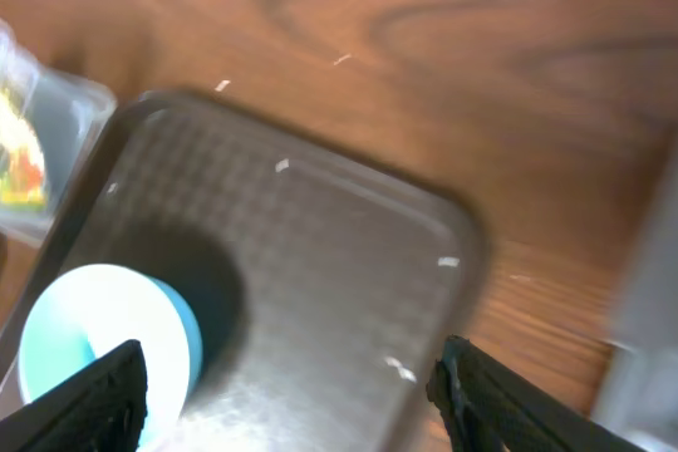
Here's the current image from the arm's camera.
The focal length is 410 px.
Query: How far apart are the fingertips and the light blue cup at x=106, y=305? [meters] Leave out the unit.
Result: 0.219
